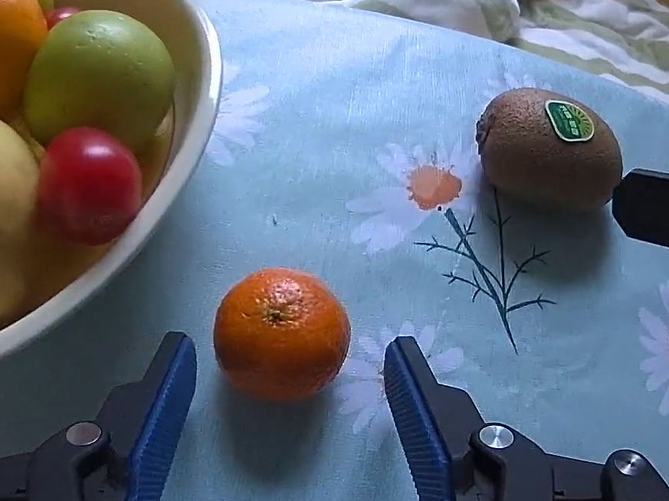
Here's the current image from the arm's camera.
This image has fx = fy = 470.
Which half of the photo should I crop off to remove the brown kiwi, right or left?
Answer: right
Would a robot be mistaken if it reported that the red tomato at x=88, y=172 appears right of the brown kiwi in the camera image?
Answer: yes
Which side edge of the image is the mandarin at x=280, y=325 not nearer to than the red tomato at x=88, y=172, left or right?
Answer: left
